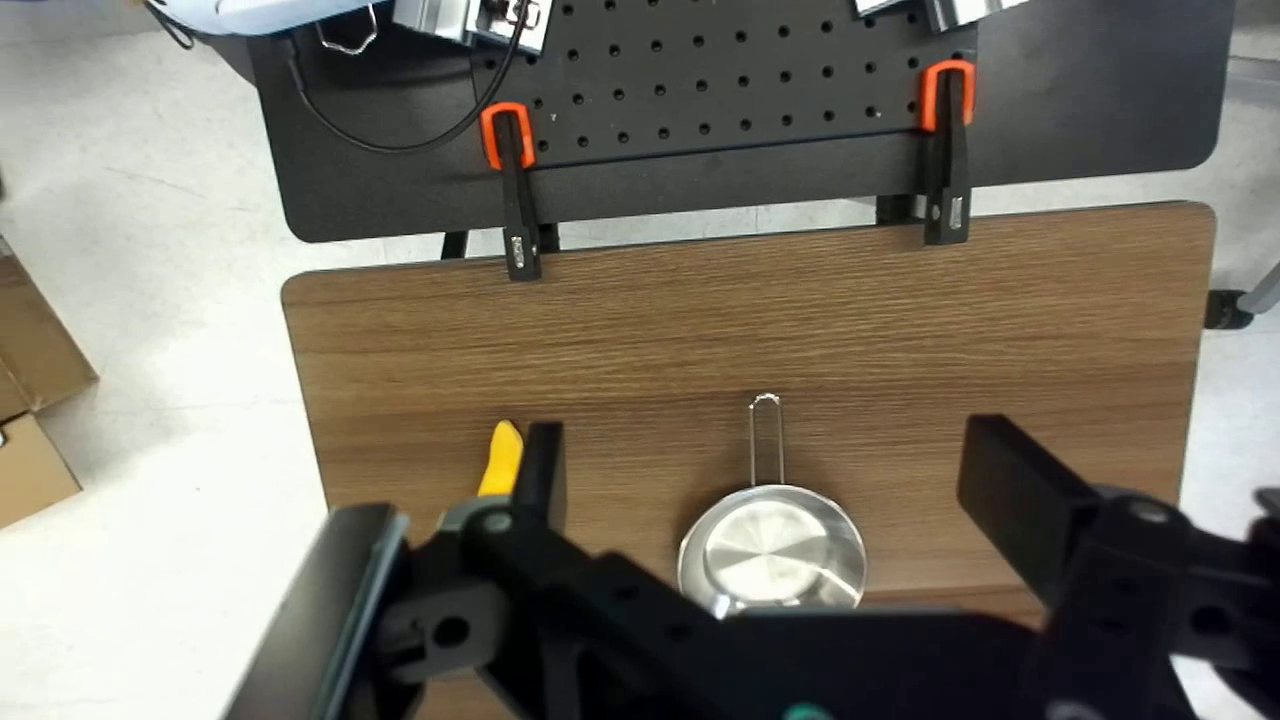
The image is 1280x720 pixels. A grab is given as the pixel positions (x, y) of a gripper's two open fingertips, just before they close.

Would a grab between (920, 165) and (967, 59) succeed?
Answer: No

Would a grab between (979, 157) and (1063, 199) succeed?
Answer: No

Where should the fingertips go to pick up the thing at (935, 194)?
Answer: [[907, 153], [972, 153]]

